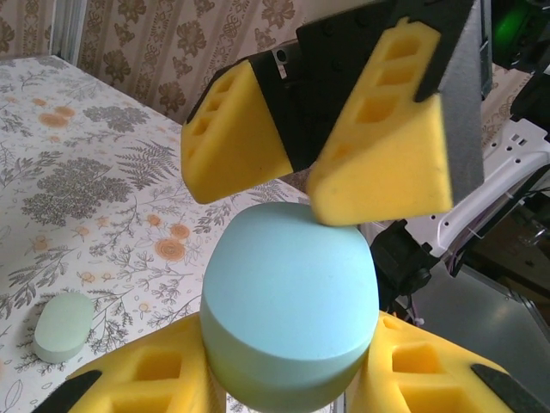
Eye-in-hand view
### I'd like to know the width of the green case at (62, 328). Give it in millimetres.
42

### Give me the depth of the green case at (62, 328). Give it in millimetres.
284

